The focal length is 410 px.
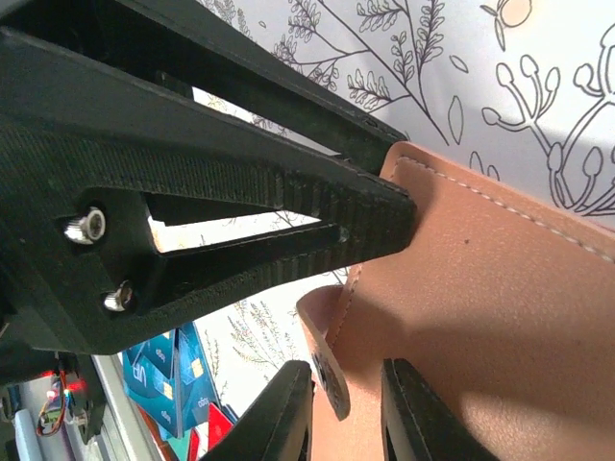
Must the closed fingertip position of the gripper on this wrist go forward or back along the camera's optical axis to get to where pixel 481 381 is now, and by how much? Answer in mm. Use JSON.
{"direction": "back", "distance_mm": 19}

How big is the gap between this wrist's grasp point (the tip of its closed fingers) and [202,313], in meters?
0.038

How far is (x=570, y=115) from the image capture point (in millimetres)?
79

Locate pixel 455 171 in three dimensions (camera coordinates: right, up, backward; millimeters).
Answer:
(31, 12, -83)

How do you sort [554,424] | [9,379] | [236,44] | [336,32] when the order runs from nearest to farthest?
[554,424], [236,44], [336,32], [9,379]

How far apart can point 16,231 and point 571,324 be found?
0.306ft

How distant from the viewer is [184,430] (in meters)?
0.234

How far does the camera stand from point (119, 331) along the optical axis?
94 millimetres

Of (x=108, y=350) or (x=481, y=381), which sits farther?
(x=108, y=350)

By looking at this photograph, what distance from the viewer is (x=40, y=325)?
0.091 m

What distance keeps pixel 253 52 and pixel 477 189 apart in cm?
5.7

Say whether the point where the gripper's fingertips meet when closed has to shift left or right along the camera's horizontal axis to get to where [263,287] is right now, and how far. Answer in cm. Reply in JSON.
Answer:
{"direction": "left", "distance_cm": 2.0}

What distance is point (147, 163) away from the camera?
0.067m

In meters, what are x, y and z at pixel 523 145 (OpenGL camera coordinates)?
(0.047, 0.019, -0.087)

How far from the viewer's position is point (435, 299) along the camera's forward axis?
84mm

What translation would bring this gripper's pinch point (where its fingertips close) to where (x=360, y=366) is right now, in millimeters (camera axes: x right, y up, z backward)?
(3, 2, -4)

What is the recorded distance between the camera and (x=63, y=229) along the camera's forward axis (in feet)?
0.248

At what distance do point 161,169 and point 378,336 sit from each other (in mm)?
59

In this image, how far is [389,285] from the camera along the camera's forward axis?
9.4cm

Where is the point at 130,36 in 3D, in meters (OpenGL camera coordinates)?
(-0.036, 0.039, -0.087)

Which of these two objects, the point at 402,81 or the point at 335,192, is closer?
the point at 335,192

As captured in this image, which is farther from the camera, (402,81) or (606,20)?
(402,81)

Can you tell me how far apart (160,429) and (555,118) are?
0.887ft

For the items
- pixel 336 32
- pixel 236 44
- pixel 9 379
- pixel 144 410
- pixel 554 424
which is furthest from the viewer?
pixel 9 379

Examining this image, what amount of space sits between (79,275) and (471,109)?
9.2cm

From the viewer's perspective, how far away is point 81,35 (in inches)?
3.41
